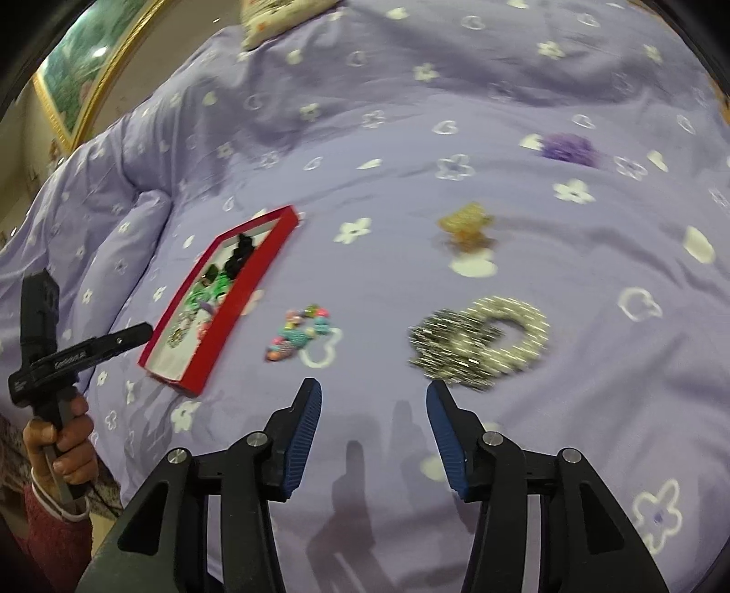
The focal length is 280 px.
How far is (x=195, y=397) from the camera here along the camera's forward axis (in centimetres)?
24.2

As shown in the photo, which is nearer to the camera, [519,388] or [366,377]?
[519,388]

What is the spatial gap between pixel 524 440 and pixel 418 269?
0.530 ft

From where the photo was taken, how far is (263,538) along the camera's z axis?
0.042 m

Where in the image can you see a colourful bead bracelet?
(297, 335)

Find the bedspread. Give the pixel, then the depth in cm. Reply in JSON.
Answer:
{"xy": [411, 114], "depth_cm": 41.2}

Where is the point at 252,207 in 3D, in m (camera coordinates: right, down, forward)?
(-0.246, -0.218, 0.515)

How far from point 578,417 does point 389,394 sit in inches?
4.52

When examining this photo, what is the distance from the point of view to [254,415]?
19.8 cm

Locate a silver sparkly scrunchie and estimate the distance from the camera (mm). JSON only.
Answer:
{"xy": [484, 340], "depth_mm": 166}

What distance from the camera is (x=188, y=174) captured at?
613 mm

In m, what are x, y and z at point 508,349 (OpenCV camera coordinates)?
(0.084, 0.022, 0.156)

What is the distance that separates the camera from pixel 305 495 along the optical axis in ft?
0.463

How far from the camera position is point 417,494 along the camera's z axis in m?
0.121

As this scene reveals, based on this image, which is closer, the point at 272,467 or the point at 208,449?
the point at 272,467

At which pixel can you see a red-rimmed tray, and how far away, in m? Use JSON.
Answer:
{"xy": [247, 292], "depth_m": 0.313}

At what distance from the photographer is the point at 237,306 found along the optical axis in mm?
300

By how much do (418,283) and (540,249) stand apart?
109 millimetres

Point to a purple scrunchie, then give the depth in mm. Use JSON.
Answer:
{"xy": [568, 148], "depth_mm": 220}

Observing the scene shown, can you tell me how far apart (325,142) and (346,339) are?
453mm

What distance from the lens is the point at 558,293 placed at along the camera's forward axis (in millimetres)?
167

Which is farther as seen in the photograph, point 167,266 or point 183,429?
point 167,266
